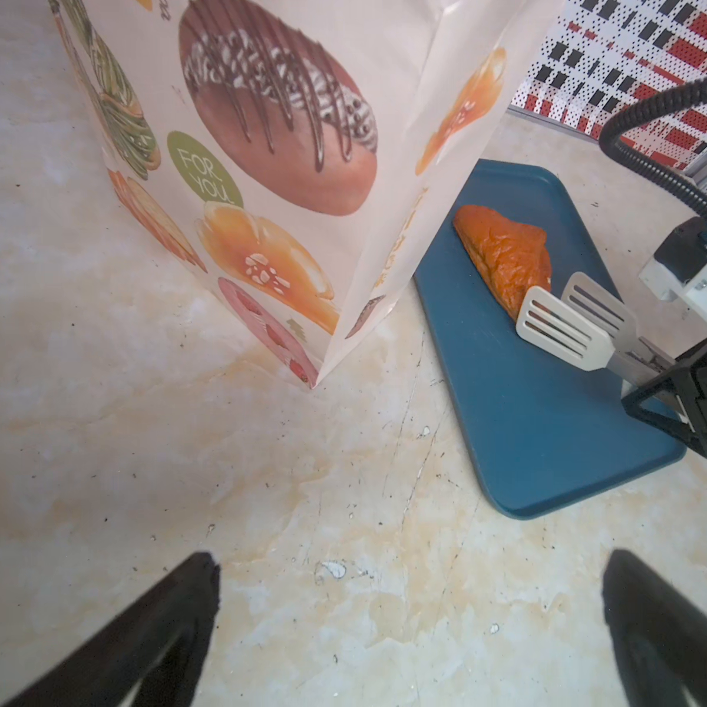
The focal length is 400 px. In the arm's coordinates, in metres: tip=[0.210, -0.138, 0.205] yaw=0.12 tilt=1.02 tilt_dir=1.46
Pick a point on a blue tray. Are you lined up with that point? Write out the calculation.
Blue tray: at (557, 443)
Spot straight below the gripper: (298, 584)
Error right in the image ≈ 0.223 m
Error up in the image ≈ 0.108 m
Image right, in the arm's axes = (cos(yaw), sin(yaw)) = (cos(0.12), sin(0.12)) = (0.993, 0.120)
Image up, in the arm's axes = (-sin(yaw), cos(yaw)) = (-0.120, 0.993)
Move = error right * image right + error up * image up = 0.223 * (0.993, 0.120) + 0.108 * (-0.120, 0.993) = (0.208, 0.134) m
Target = tip + move = (0.210, -0.138) + (0.208, 0.134) = (0.418, -0.004) m
Distance to move = sqrt(0.208^2 + 0.134^2) = 0.247 m
Lined up (within 0.02 m)? 0.247 >= 0.02, so no
